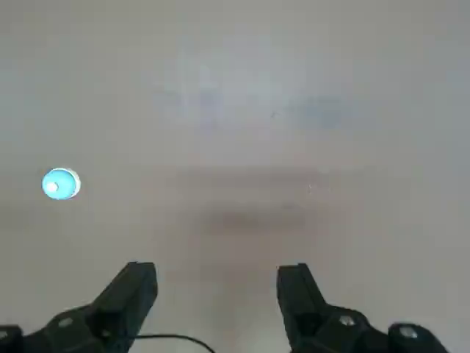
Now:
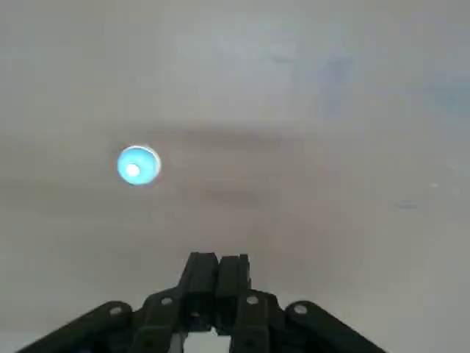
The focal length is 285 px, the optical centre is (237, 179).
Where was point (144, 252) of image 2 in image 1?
[73, 260]
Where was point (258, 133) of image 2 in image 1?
[156, 154]
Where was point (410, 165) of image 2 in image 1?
[287, 174]
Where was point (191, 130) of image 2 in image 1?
[103, 154]
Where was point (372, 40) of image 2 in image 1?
[236, 76]
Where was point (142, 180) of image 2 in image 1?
[62, 196]
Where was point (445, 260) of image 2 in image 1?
[336, 258]
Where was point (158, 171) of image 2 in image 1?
[77, 189]
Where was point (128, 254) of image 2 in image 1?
[60, 262]
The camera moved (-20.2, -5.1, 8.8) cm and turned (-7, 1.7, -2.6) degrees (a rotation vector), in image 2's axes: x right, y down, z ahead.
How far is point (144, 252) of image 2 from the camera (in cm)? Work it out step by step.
In image 1: (73, 260)
Lens distortion: small
With the camera's turn undone = (73, 260) rotated by (7, -1.7, 2.6) degrees = (63, 217)
Parallax in x = 63 − 144 = -81 px
Pixels from centre = 63 − 237 = -174 px
Depth = (focal length × move right − pixels from centre × move ahead) / parallax = (285 × (-20.2) − (-174) × 8.8) / (-81) = (-5757 − (-1531.2)) / (-81) = -4225.8 / (-81) = 52.2 cm
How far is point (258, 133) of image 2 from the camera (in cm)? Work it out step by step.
In image 1: (156, 154)
Lens distortion: small
With the camera's turn undone = (156, 154) rotated by (7, -1.7, 2.6) degrees = (147, 114)
Parallax in x = 147 − 258 = -111 px
Pixels from centre = 147 − 237 = -90 px
Depth = (focal length × move right − pixels from centre × move ahead) / parallax = (285 × (-20.2) − (-90) × 8.8) / (-111) = (-5757 − (-792)) / (-111) = -4965 / (-111) = 44.7 cm
